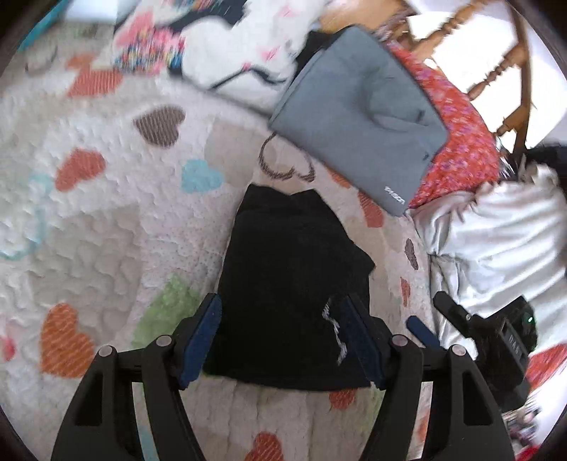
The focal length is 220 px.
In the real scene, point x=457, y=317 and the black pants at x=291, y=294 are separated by 15.7 cm, point to point.
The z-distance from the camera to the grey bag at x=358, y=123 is 35.9 cm.
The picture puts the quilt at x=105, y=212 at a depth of 15.4 cm.
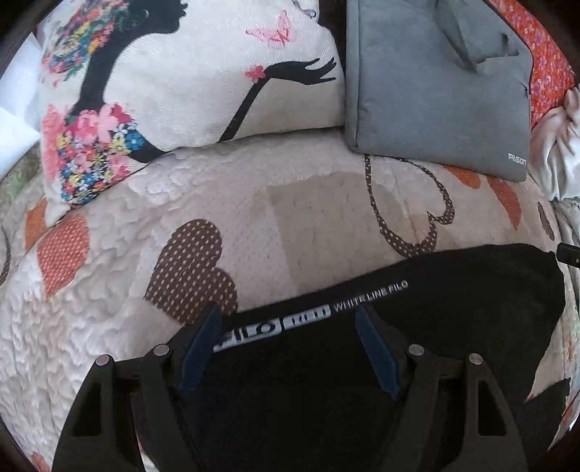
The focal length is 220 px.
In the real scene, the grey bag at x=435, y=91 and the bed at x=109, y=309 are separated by 37.0 cm, point to point.
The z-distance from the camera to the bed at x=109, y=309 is 13.0 cm.
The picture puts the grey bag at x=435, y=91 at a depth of 15.6 cm.
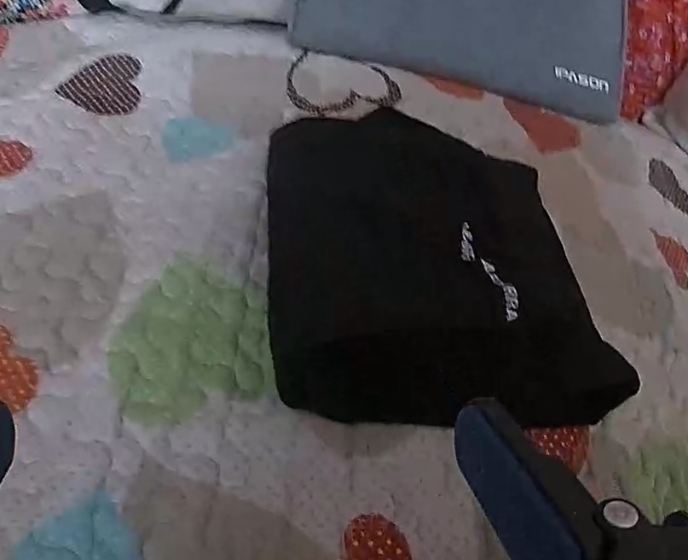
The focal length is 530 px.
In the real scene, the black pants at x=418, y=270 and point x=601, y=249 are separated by 23.4 cm, point to point.
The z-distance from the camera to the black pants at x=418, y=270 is 22.3 cm.
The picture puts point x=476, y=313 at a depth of 21.6 cm.
